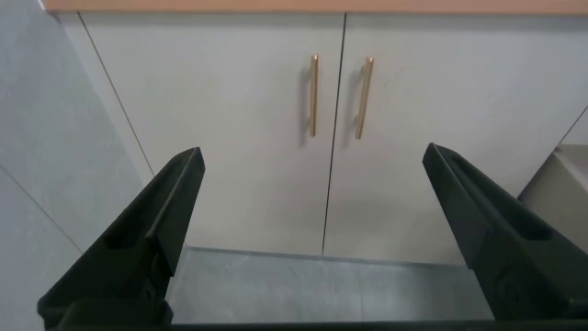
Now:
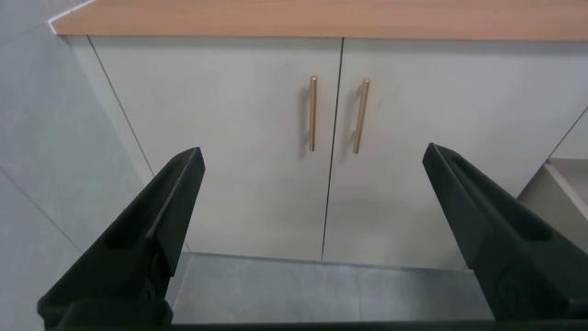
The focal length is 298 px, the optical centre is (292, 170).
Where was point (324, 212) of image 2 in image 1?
[325, 204]
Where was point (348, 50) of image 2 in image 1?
[351, 25]
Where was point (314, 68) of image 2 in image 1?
[316, 46]
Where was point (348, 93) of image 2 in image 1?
[351, 73]
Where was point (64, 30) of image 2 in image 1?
[53, 5]
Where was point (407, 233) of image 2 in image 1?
[410, 226]
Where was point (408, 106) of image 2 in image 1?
[413, 88]
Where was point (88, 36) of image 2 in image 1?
[79, 13]
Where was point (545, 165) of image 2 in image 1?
[554, 153]
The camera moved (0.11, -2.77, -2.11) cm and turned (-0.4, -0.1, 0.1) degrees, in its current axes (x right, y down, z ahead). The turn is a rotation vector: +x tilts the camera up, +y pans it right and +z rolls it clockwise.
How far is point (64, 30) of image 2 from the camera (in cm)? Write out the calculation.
Match in image 1: (53, 5)
Lens distortion: small
With the camera's turn undone = (53, 5) rotated by (0.4, 0.1, -0.1) degrees = (53, 3)
Parallax in y = 3 − 30 = -27 px
Pixels from centre = 3 − 170 = -167 px
Depth = (focal length × move down − pixels from centre × move ahead) ÷ parallax = (298 × (-2.77) − (-167) × (-2.11)) ÷ (-27) = (-825.46 − 352.37) ÷ (-27) = -1177.83 ÷ (-27) = 43.6 cm
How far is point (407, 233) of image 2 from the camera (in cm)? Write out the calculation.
Match in image 1: (410, 226)
Lens distortion: small
With the camera's turn undone = (410, 226) rotated by (0.4, 0.1, -0.1) degrees = (411, 224)
Parallax in y = 224 − 233 = -9 px, too small to triangulate
Depth ≈ 74.2 cm
